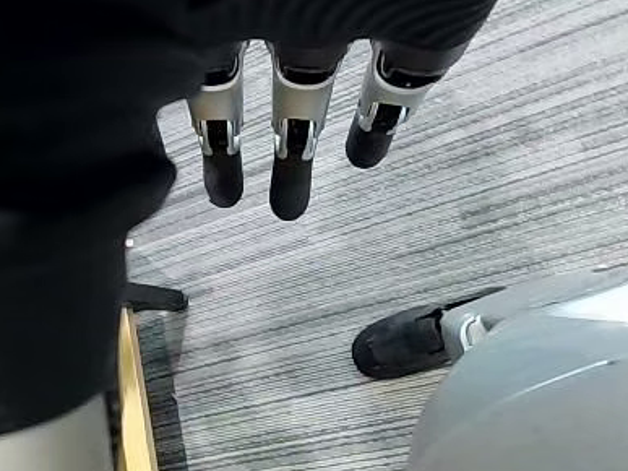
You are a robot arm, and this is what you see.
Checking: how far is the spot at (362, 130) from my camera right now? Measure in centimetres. That's 17.5 cm.
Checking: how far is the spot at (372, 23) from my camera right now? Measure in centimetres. That's 7.9 cm.
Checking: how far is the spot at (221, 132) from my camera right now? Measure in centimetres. That's 14.9 cm.
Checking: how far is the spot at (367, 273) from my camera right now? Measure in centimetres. That's 57.0 cm.
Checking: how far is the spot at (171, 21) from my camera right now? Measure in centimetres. That's 4.8 cm.
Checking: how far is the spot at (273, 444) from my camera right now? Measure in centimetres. That's 57.0 cm.
